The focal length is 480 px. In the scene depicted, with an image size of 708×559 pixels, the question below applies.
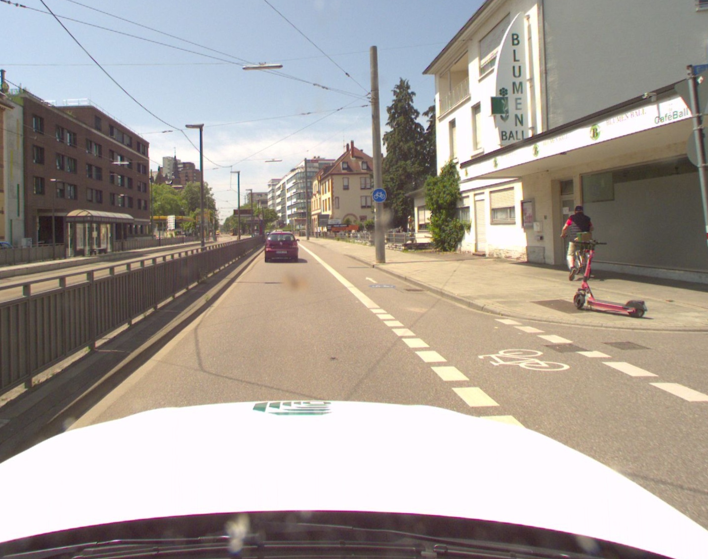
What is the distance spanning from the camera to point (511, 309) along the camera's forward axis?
9224 mm

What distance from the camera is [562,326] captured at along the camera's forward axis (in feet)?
25.7

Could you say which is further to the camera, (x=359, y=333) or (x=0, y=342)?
(x=359, y=333)

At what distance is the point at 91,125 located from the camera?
5277 cm

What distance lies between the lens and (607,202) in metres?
13.7

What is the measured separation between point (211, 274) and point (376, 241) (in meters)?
22.9

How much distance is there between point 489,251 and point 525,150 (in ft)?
28.4

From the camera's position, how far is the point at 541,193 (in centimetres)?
1690

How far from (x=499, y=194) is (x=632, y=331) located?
1339 centimetres

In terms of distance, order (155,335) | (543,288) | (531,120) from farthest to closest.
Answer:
(531,120), (543,288), (155,335)

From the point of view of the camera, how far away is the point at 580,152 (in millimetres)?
12296

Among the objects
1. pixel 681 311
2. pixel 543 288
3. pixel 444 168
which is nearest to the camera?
pixel 681 311

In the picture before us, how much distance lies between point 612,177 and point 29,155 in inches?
1754

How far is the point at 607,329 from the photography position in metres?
7.62

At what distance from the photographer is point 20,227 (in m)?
38.6

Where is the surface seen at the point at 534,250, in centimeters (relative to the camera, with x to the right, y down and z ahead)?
(607, -108, 1765)

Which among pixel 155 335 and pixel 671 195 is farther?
pixel 671 195

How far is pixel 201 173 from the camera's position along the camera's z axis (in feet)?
45.3

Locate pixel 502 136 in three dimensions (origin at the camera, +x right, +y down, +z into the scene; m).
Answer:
(4.94, -4.85, 16.73)

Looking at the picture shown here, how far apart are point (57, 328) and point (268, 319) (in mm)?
4006

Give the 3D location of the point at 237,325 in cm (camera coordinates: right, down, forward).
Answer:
(-191, 72, 765)

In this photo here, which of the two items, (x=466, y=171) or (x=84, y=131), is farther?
(x=84, y=131)

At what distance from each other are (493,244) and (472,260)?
1.25 metres
